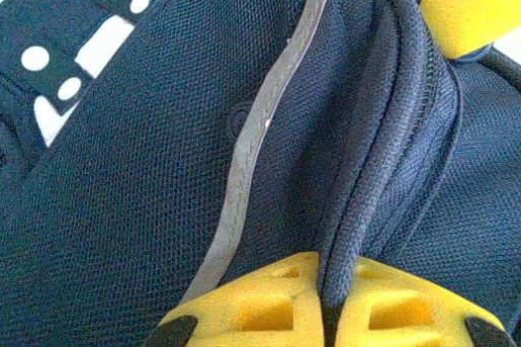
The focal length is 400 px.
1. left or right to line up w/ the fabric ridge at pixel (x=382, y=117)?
right
